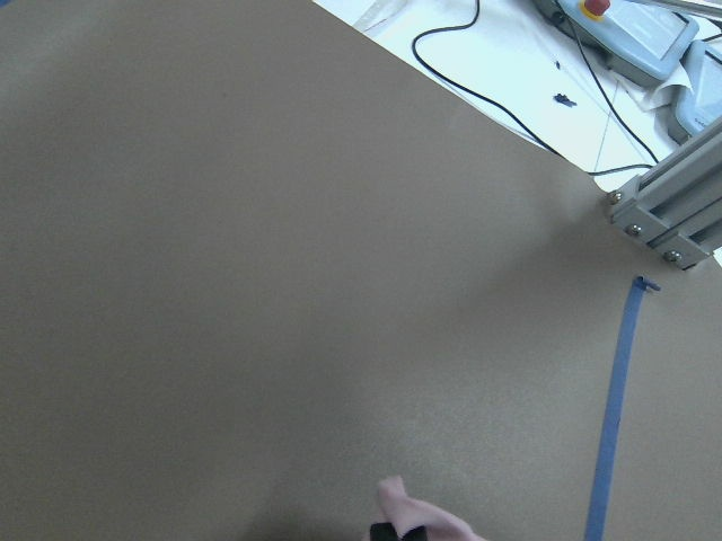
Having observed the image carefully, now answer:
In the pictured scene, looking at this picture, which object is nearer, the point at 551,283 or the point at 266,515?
the point at 266,515

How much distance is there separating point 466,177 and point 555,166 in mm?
79

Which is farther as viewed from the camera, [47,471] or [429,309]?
[429,309]

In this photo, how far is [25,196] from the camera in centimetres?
23.2

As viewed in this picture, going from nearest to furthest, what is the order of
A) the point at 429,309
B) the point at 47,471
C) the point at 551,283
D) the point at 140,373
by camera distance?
the point at 47,471 → the point at 140,373 → the point at 429,309 → the point at 551,283

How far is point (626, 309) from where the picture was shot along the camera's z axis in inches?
13.02

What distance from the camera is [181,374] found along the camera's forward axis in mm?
220

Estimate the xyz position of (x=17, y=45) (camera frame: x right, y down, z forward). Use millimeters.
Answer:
(-175, -116, 265)

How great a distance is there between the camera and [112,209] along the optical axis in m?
0.243

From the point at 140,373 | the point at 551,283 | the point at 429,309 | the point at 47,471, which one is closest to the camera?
the point at 47,471

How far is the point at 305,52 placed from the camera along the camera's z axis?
337 mm

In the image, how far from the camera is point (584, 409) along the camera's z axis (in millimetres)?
284

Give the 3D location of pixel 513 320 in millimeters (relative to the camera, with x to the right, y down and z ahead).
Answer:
(86, 26, 295)

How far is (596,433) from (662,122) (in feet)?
1.749

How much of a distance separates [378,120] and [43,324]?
0.717 feet

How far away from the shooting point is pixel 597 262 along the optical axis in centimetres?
34.1

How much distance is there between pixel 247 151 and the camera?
285 millimetres

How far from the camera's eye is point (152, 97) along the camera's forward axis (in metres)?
0.280

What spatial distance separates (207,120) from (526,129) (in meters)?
0.378

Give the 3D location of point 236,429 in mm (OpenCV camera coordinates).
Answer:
(-52, 65, 218)

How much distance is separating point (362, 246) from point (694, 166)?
0.203 meters

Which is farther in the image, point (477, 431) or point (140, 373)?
point (477, 431)

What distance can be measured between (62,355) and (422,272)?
0.176 meters
